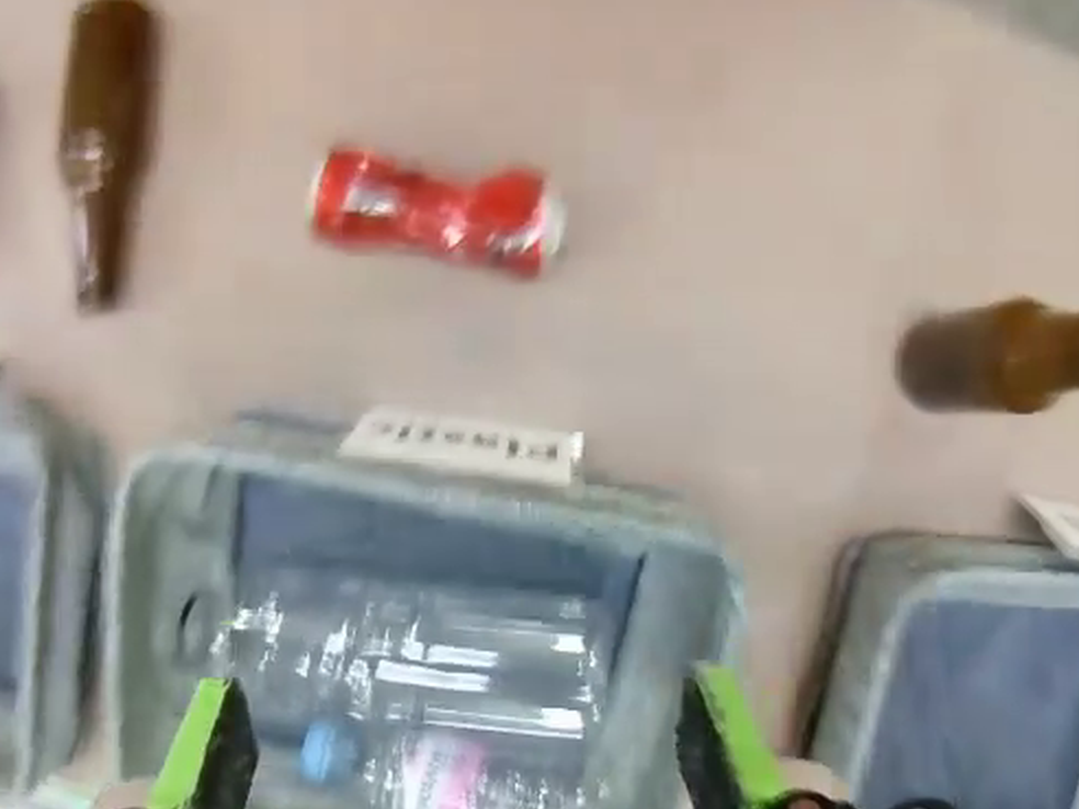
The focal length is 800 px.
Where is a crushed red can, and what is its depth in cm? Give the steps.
Position in the image: (369, 202)
Edge pixels: (312, 186), (563, 229)
Apparent size = √((563 - 312)² + (229 - 186)²) = 255 px
True size ≈ 12.6 cm
Depth = focal length · true size / apparent size = 800 · 12.6 / 255 = 39.5 cm
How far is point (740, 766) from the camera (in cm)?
10.7
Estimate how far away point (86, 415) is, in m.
0.452
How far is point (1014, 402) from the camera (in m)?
0.294
